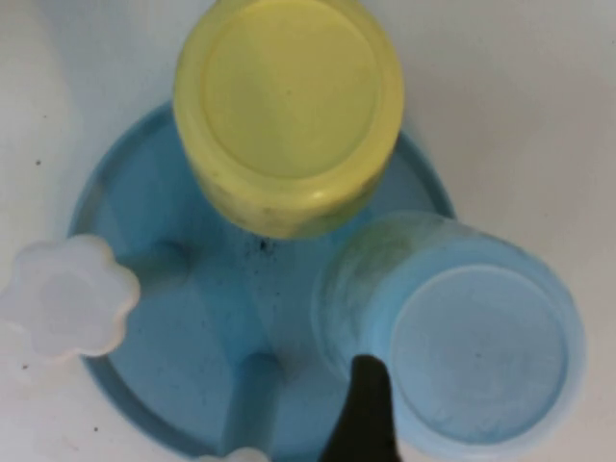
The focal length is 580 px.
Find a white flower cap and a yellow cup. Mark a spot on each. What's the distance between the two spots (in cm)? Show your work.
White flower cap: pixel (69, 294), depth ≈ 14.3 cm
Yellow cup: pixel (290, 95), depth ≈ 15.9 cm
Gap in the image plane ≈ 7.5 cm
Depth gap = 15.9 − 14.3 = 1.6 cm
Total distance = √(gap in the image plane² + depth gap²) = √(7.5² + 1.6²) = 7.7 cm
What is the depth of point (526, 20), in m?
0.290
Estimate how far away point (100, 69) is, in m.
0.281
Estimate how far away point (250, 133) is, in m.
0.160
